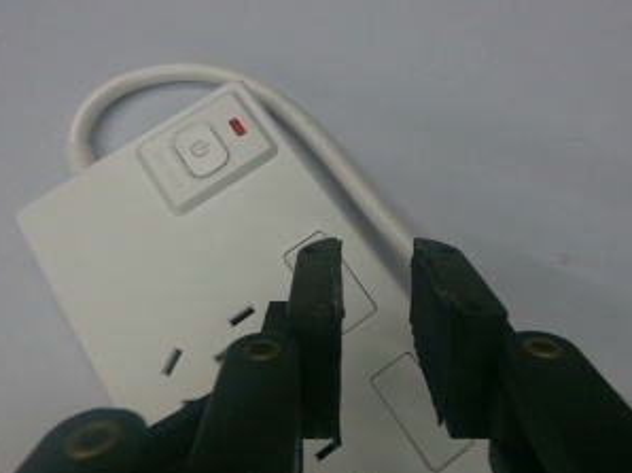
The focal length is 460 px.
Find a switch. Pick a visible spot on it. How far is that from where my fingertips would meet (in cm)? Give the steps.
Where the fingertips would meet: pixel (372, 276), depth ≈ 11.2 cm
Switch: pixel (198, 155), depth ≈ 14.5 cm
Forward = object depth − fingertip depth = 14.5 − 11.2 = 3.3 cm
Right of the fingertips ≈ -5.2 cm
Down from the fingertips ≈ -3.6 cm
Straight-line distance = √(forward² + right² + down²) = √(3.3² + (-5.2)² + (-3.6)²) = 7.1 cm
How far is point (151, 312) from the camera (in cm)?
13.4
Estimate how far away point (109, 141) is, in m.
0.175
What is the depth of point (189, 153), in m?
0.145
